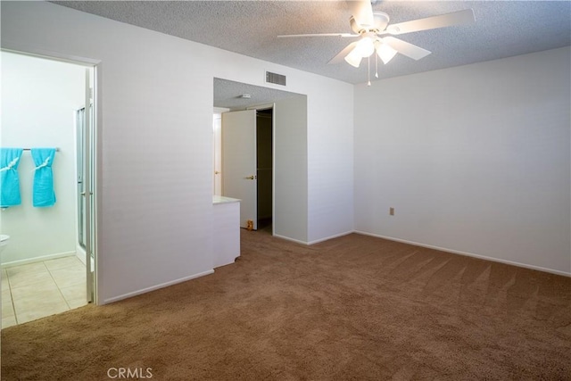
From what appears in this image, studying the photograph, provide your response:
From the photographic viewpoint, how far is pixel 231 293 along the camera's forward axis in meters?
3.02

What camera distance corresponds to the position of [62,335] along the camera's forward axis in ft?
7.58

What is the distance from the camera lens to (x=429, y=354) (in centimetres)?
209

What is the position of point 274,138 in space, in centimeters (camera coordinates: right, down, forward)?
(-17, -79, 510)

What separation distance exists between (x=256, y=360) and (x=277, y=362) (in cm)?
13

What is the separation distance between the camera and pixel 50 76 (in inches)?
153

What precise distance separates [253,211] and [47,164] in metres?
2.94

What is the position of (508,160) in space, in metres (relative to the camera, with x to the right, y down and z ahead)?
(2.55, -0.35, 3.80)

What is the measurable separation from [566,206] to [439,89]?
76.1 inches

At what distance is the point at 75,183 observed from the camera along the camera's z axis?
412 cm

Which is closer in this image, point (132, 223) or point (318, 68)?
point (132, 223)

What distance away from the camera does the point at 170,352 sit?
6.95 feet

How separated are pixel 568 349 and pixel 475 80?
9.91 feet

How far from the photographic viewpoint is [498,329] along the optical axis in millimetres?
2398

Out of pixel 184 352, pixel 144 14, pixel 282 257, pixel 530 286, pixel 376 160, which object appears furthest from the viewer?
pixel 376 160

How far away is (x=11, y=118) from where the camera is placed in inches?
145

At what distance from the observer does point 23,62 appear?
3732 millimetres

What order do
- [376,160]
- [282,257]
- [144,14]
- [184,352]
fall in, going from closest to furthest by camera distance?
[184,352] → [144,14] → [282,257] → [376,160]

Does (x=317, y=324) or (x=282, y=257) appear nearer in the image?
(x=317, y=324)

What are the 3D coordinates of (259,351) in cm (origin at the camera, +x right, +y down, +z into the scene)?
(-17, 103, 213)

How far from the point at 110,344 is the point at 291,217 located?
3045 mm

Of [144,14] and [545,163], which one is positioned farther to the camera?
[545,163]

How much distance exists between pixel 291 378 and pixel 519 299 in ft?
7.44
